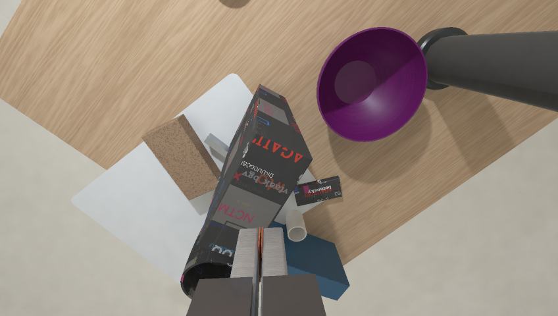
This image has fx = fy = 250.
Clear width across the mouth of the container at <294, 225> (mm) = 32
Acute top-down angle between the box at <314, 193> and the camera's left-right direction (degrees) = 13
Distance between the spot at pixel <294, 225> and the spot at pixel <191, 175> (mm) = 204
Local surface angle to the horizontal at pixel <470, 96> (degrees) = 0
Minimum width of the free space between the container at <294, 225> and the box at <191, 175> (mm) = 147
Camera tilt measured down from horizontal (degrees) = 65
